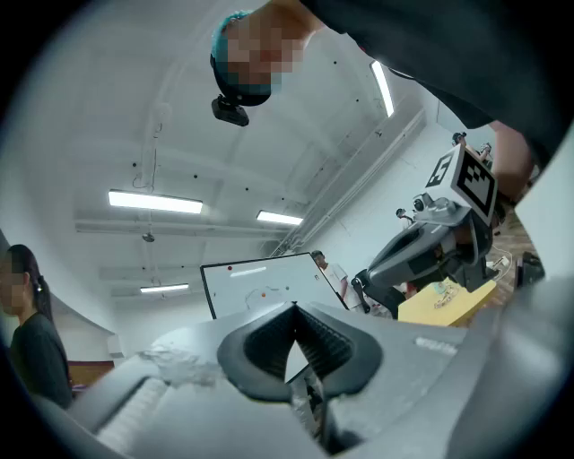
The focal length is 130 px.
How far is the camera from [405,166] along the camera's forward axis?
2.776 m

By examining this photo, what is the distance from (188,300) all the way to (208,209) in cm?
346.2

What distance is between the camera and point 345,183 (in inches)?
147.14

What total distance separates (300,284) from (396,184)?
3697 mm

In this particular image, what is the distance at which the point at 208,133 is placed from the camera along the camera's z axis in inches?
67.21

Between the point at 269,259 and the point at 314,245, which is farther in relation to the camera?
the point at 314,245

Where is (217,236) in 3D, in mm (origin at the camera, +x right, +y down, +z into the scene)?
(-1837, 111, 3190)

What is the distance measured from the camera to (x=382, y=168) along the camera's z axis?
126.81 inches

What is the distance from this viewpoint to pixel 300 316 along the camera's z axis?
0.298 ft

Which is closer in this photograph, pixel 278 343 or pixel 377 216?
pixel 278 343

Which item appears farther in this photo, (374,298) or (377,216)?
(377,216)

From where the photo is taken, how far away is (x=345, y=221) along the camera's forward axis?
151.68 inches

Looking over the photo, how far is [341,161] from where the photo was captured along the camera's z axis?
3.591 m

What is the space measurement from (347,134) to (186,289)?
22.568 ft

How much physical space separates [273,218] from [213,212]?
1439 mm

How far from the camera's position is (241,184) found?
2.733m

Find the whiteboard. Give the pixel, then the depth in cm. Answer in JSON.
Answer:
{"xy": [270, 282], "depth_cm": 105.7}

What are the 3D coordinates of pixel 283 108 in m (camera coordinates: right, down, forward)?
(-0.112, -2.253, 1.950)
